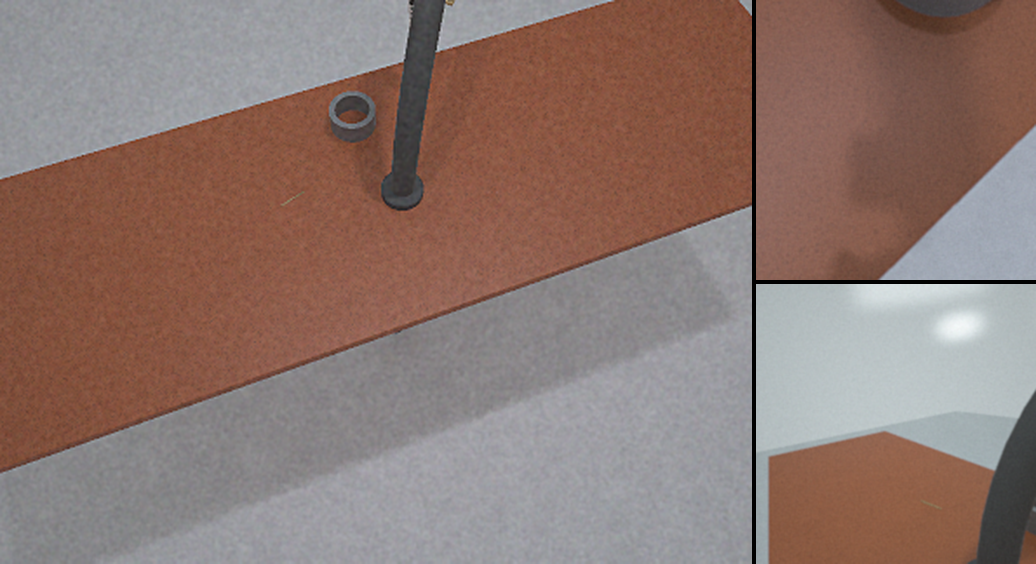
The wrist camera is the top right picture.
- the surface at (987, 42) z-depth: 0.251 m.
- the surface at (783, 55) camera distance: 0.214 m.
- measured depth of the surface at (810, 23): 0.222 m.
